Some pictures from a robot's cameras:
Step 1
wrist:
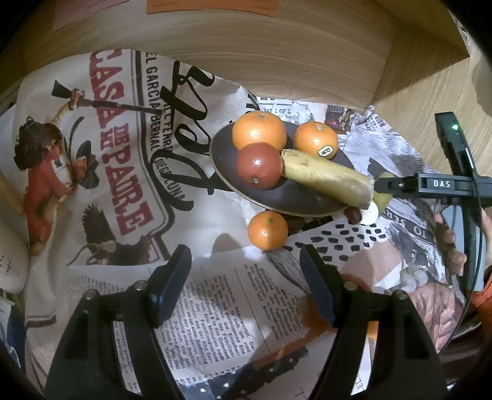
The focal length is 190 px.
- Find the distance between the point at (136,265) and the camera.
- The point at (136,265) sits about 13.3 centimeters away.
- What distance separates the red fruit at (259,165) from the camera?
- The camera is 16.9 centimeters from the red fruit at (259,165).
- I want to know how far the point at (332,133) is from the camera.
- I'd estimate 22.5 centimeters.
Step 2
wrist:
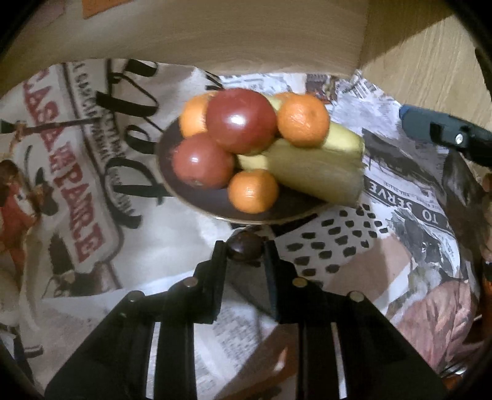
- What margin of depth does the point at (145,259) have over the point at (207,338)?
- by 3.1 centimeters
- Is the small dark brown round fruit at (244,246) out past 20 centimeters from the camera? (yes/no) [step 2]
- no
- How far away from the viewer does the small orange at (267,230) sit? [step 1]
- It's about 14.9 centimeters away.
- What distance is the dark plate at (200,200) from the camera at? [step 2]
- Roughly 13.6 centimeters from the viewpoint.
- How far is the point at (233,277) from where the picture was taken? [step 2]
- Roughly 12.3 centimeters.
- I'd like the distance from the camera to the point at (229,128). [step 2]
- About 10.9 centimeters.
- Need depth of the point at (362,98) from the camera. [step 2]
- 32.6 centimeters from the camera.
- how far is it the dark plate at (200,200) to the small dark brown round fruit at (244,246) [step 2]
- Estimated: 4.7 centimeters.
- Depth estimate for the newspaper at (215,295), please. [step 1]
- Close to 13.0 centimeters.
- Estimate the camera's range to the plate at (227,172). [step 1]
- About 19.6 centimeters.
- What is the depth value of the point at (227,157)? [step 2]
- Approximately 13.2 centimeters.
